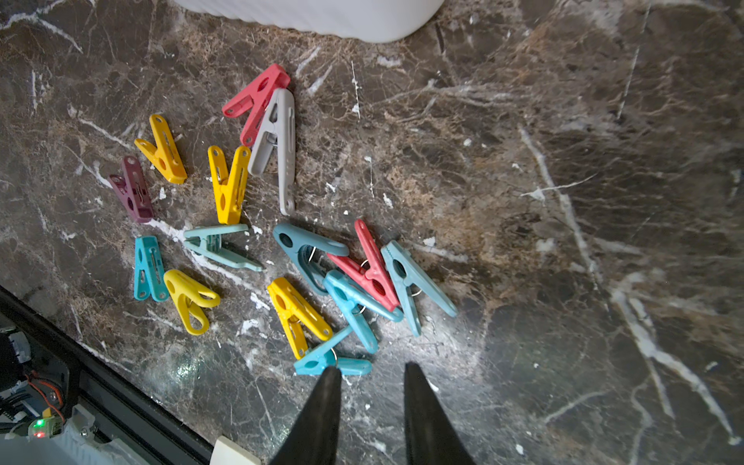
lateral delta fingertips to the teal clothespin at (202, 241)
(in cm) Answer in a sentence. That's 13.2 cm to the left.
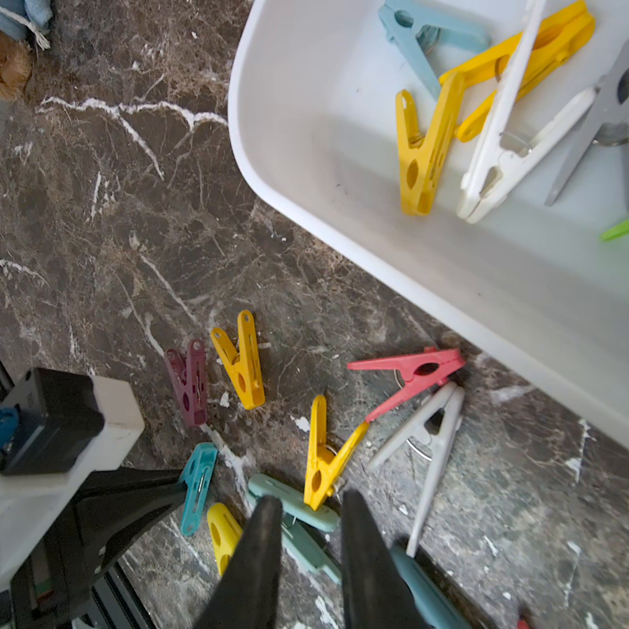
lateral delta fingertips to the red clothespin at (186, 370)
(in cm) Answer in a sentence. That's 8.7 cm to the left.
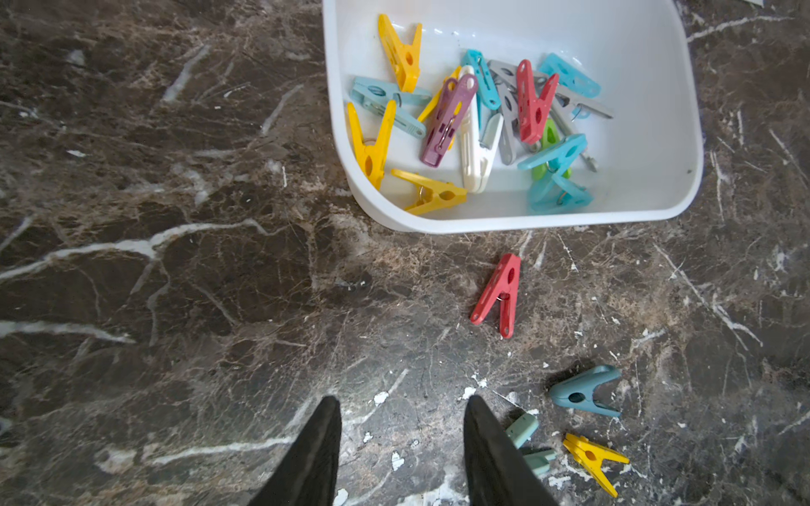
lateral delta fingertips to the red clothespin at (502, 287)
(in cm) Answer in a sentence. That's 7.1 cm to the right.
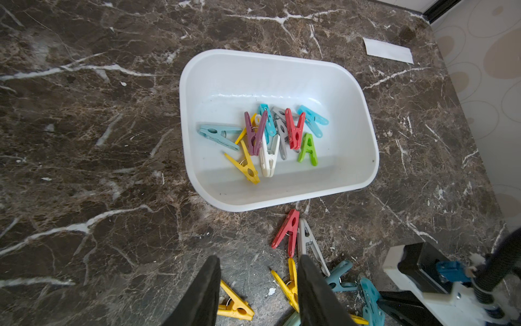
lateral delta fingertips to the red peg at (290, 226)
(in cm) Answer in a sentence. That's 4.3 cm to the right.
